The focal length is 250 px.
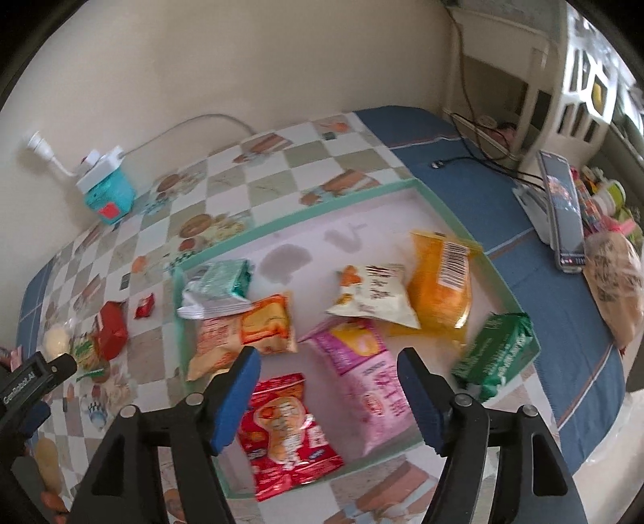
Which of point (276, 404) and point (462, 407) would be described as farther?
point (276, 404)

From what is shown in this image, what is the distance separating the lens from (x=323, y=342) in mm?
173

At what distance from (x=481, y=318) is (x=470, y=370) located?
66 millimetres

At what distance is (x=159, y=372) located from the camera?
207 mm

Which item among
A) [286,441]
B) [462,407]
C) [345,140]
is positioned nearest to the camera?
[462,407]

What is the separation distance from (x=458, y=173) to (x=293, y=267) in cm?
28.1

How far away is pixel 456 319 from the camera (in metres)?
0.169

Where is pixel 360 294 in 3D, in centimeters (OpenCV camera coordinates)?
(2.5, 0.8, 18.4)

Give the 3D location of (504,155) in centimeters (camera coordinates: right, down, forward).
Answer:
(33.6, -24.4, 33.2)

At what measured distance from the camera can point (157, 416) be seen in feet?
0.209

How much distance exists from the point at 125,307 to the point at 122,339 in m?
0.059

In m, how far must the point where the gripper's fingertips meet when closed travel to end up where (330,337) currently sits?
0.045

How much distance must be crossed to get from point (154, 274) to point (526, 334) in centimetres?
40.5

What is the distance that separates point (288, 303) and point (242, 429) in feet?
0.401

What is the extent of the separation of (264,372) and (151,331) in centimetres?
15.1

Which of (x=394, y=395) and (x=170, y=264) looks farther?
(x=170, y=264)

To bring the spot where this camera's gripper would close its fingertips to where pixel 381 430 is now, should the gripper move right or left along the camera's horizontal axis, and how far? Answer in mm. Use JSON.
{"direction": "right", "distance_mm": 36}

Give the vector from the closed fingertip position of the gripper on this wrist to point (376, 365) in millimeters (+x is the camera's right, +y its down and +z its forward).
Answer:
(33, 19, 33)

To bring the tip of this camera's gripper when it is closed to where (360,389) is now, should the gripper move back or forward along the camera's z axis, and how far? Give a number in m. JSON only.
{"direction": "forward", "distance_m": 0.023}

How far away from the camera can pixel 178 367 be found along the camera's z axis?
20.9 cm

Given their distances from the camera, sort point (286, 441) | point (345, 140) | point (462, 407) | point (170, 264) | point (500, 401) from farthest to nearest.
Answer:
point (345, 140)
point (170, 264)
point (500, 401)
point (286, 441)
point (462, 407)

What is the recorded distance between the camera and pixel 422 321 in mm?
175

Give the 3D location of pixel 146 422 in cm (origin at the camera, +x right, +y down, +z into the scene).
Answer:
(-6.3, 4.9, 6.0)

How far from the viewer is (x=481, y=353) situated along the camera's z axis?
164 mm

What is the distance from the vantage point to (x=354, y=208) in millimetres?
269

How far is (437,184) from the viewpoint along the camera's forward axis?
0.295 meters
